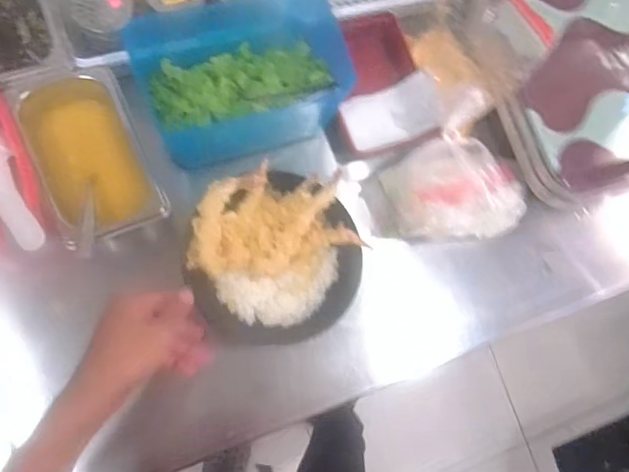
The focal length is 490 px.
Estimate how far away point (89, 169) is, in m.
0.476
